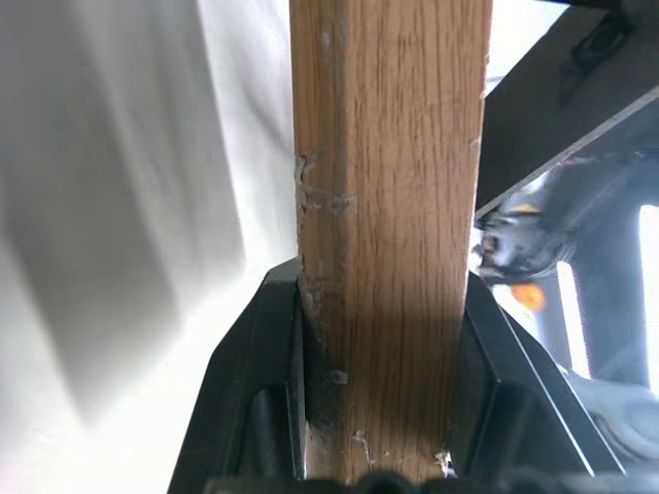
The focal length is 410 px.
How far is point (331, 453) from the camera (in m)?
0.076
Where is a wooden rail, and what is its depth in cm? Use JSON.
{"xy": [388, 225], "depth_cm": 6.0}
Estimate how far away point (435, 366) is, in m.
0.068
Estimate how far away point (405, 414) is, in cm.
7.1
